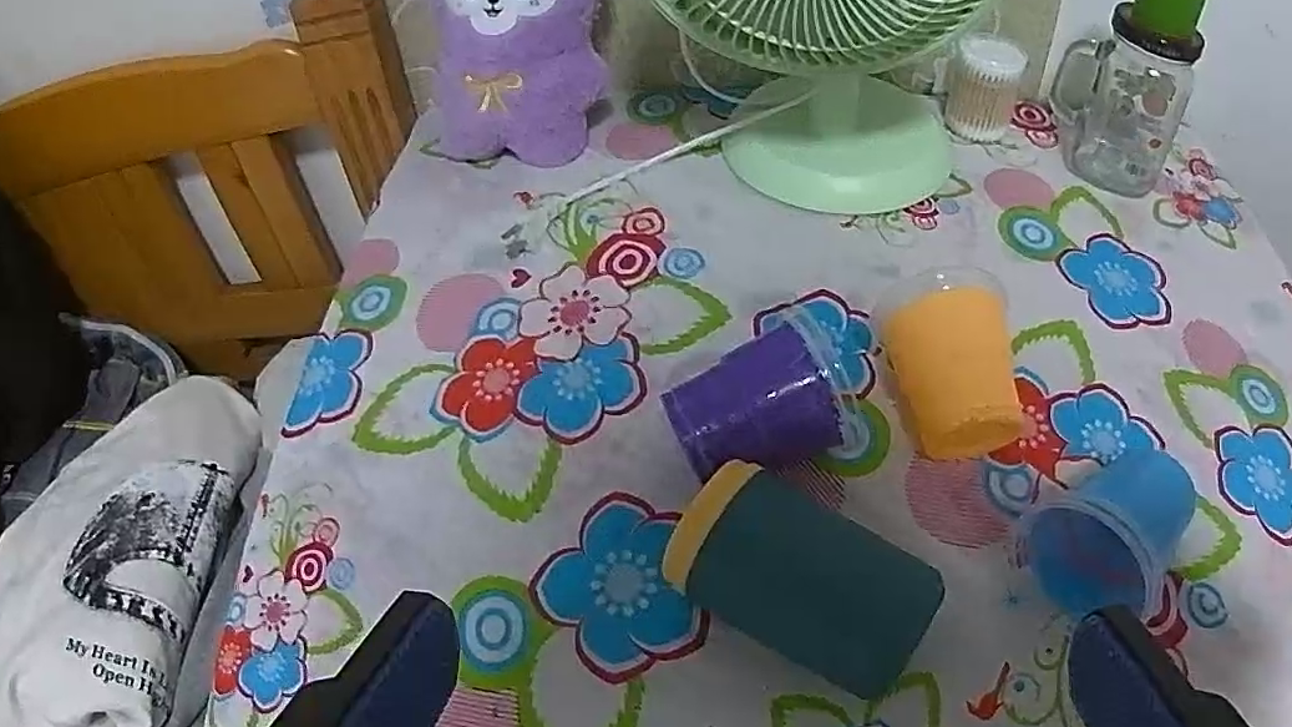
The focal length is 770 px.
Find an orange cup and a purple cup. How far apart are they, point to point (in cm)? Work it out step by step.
Orange cup: pixel (952, 368), depth ~ 36.9 cm
Purple cup: pixel (753, 402), depth ~ 35.1 cm
Difference in the image plane ~ 9.9 cm
Depth difference = 36.9 - 35.1 = 1.8 cm
Straight-line distance = sqrt(difference in the image plane**2 + depth difference**2) = sqrt(9.9**2 + 1.8**2) = 10.1 cm
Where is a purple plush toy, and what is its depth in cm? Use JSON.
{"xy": [516, 13], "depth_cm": 47.4}
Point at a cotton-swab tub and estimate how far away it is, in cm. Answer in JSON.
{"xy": [983, 81], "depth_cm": 54.6}
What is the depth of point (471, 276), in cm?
48.1
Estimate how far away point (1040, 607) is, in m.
0.34
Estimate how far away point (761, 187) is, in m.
0.54
